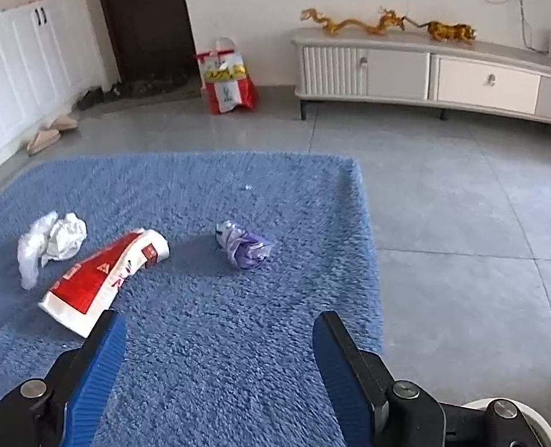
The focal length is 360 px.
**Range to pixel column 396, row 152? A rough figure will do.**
Close to 1.4 meters.

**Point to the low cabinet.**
column 447, row 82

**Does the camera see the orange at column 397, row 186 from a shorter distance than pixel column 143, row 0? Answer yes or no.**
This photo doesn't show any orange.

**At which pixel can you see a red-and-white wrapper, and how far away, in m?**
column 106, row 279, 0.3 meters

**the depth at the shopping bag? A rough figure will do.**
It's roughly 1.7 meters from the lens.

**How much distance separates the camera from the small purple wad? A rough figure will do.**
I'd say 0.3 meters.

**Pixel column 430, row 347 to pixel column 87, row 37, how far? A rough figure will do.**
2.9 meters or so.

